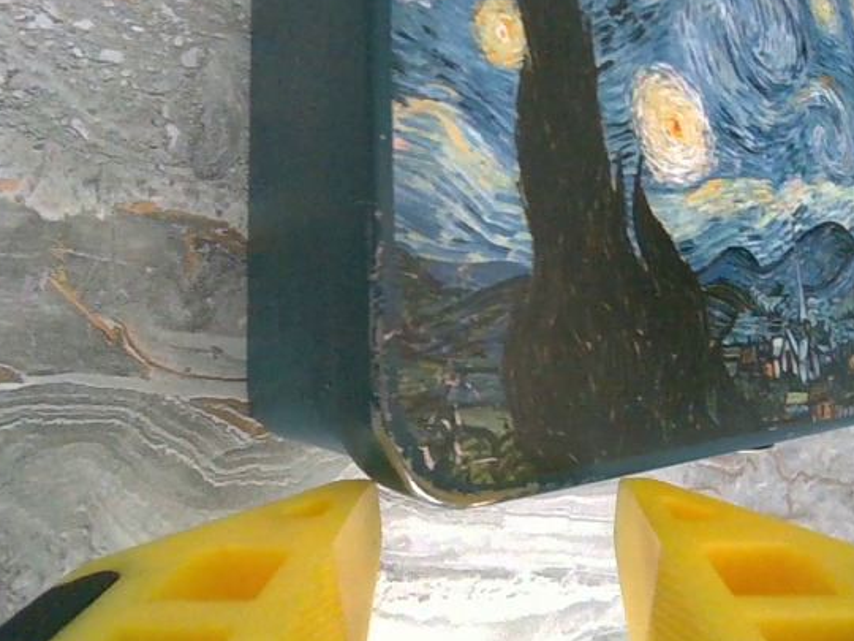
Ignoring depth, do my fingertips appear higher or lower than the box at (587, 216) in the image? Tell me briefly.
In the image, the fingertips appear lower than the box at (587, 216).
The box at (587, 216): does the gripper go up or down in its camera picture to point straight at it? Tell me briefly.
It's up.
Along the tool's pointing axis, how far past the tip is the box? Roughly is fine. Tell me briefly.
The box is 26 mm ahead.
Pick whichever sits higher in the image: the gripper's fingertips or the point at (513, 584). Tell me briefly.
In the image, the gripper's fingertips appear higher than the point at (513, 584).
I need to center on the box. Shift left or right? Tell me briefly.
right
